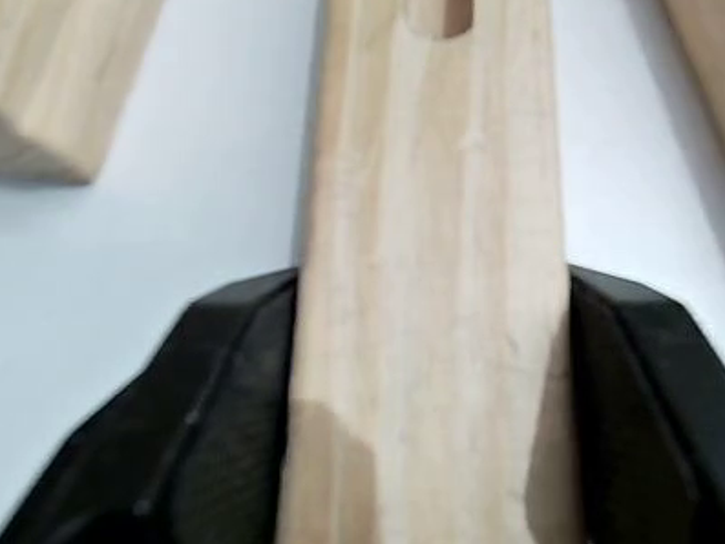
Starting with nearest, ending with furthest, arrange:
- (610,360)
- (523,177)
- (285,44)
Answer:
(610,360) → (523,177) → (285,44)

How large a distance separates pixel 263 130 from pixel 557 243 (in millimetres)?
62

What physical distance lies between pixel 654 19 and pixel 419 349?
96mm

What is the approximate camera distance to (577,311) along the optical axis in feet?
0.26

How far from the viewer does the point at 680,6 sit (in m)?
0.12

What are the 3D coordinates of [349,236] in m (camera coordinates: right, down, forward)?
(-0.002, -0.006, 0.087)

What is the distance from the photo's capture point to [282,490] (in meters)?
0.08

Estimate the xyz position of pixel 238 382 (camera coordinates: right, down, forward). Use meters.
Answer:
(-0.014, 0.013, 0.066)

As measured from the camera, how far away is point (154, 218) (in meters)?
0.11

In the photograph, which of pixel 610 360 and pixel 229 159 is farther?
pixel 229 159

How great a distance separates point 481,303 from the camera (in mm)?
82

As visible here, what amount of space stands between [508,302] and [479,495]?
0.090 ft

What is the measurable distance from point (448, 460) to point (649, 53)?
9.8cm

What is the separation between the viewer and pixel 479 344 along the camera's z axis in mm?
80

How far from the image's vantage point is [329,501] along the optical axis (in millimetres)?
74

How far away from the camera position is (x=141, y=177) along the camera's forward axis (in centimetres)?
11.0

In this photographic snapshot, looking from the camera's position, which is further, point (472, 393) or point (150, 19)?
point (150, 19)

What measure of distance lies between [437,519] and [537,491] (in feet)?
0.04

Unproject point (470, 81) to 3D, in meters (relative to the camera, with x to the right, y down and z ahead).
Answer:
(0.019, -0.034, 0.096)

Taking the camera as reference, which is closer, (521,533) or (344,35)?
(521,533)

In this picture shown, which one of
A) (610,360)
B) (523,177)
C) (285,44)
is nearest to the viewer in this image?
(610,360)

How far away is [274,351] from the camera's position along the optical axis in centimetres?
7.8
